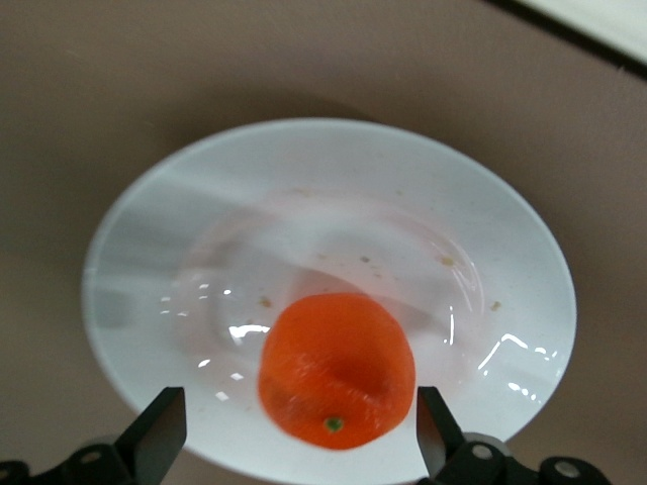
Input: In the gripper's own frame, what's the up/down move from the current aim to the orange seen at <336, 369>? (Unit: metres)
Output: Up: 0.010 m
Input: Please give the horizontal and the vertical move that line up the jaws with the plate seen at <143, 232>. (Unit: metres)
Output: Left: 0.073 m and up: 0.067 m
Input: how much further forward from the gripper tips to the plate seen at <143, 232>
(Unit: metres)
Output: 0.019 m
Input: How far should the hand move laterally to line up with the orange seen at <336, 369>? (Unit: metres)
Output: Right: 0.014 m
